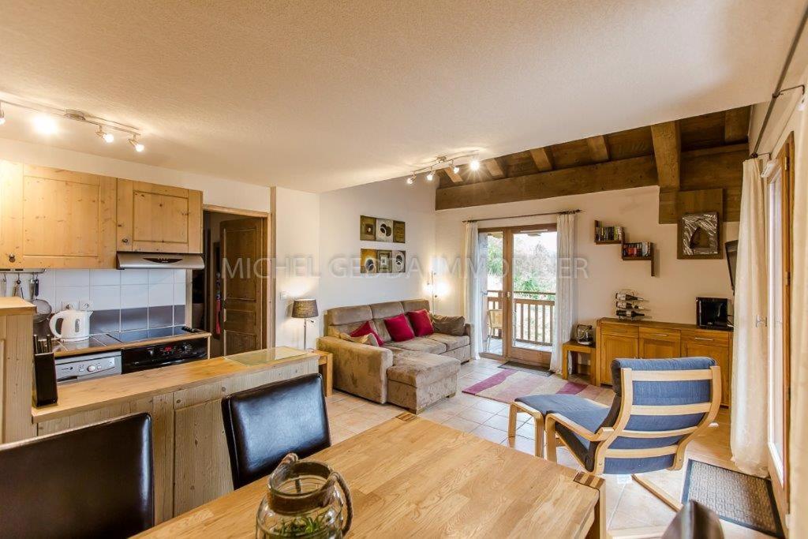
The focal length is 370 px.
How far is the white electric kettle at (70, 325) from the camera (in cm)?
282.4
